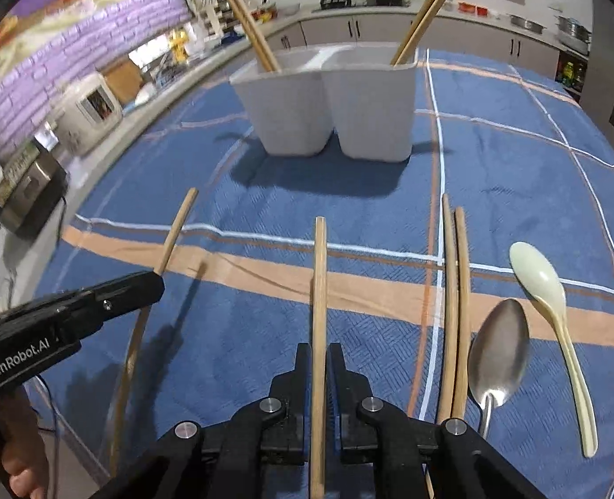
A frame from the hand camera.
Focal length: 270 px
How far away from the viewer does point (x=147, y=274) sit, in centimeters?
13.6cm

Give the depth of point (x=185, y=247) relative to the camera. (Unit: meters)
0.224m

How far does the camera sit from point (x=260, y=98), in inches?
8.0in

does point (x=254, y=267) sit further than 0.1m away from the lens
Yes

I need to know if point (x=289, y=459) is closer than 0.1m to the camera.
Yes

